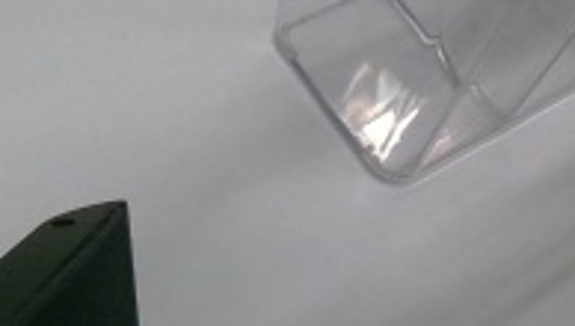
How far does the spot at (96, 7) lie from the point of view of this shot (inches)? -> 7.4 in
Estimate the camera's range to the spot at (493, 235). (in inches) -> 6.5 in
depth of the spot at (567, 280)
(in inches) -> 6.4 in
distance camera the spot at (315, 66)
(in inches) -> 7.3 in
Camera distance of the spot at (22, 220) (inches)? -> 6.0 in
How long would a straight line from the spot at (493, 235) to the spot at (96, 7) be (inches)? -> 4.9 in
Distance of the spot at (176, 297) from the lens (inches)? -> 5.8 in
